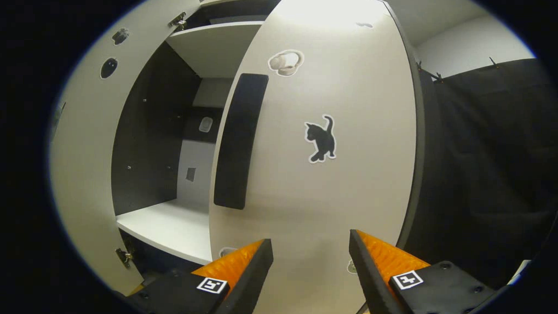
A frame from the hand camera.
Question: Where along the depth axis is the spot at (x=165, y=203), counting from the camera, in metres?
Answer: 0.419

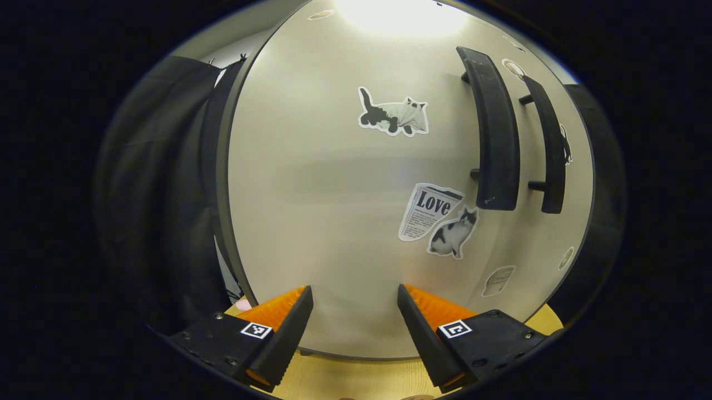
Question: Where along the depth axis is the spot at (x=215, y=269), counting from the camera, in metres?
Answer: 0.633

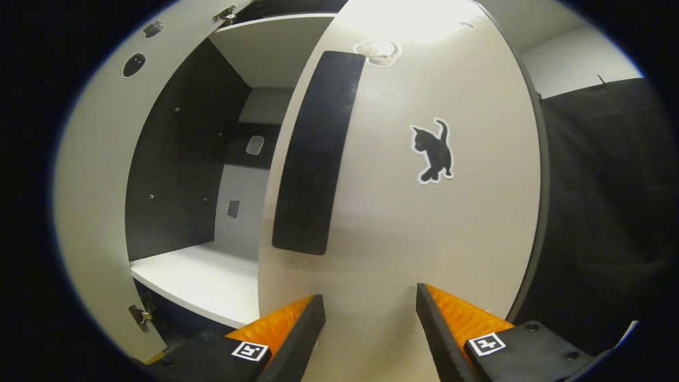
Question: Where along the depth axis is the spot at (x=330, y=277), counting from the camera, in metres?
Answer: 0.146

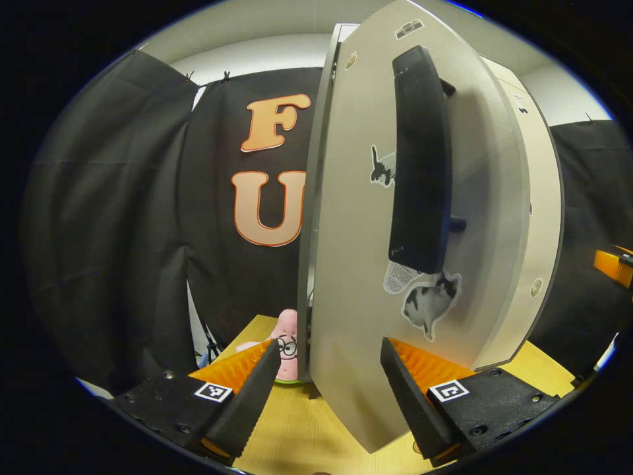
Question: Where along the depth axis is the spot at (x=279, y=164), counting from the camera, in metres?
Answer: 0.751

